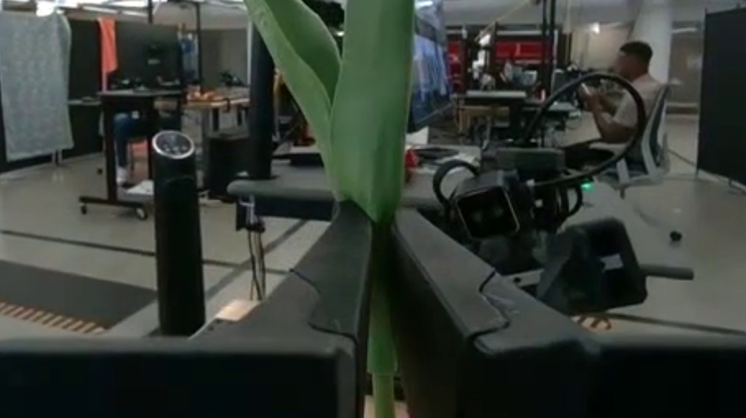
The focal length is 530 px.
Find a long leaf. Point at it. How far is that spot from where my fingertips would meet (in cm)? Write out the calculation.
Where the fingertips would meet: pixel (378, 227), depth: about 11.0 cm
Long leaf: pixel (369, 110), depth: about 10.0 cm
Ahead = object depth - fingertip depth = 10.0 - 11.0 = -1.0 cm
Right of the fingertips: about -0.3 cm
Down from the fingertips: about -2.4 cm
Distance = sqrt(ahead^2 + right^2 + down^2) = sqrt((-1.0)^2 + (-0.3)^2 + (-2.4)^2) = 2.6 cm
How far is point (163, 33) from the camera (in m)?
4.20
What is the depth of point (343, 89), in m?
0.10
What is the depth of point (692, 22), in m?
4.93
